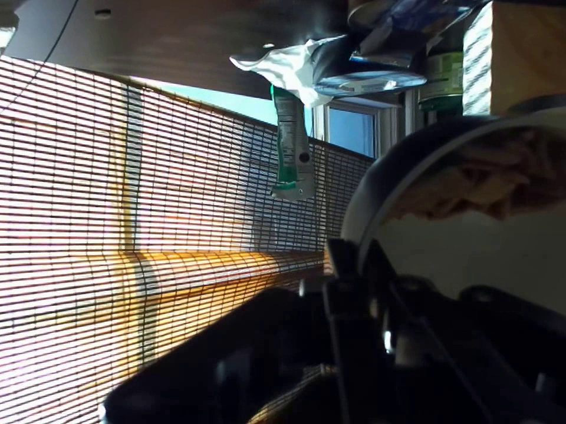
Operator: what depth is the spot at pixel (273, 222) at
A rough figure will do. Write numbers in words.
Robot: one hundred sixty-seven centimetres
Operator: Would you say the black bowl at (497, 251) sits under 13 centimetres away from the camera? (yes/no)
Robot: no
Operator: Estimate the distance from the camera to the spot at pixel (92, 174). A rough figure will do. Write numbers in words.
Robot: one hundred twenty-six centimetres
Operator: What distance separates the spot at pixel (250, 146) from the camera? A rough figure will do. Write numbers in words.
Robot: one hundred sixty centimetres
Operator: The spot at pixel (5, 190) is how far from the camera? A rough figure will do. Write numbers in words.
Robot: one hundred thirteen centimetres
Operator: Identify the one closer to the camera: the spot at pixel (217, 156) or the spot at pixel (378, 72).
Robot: the spot at pixel (378, 72)
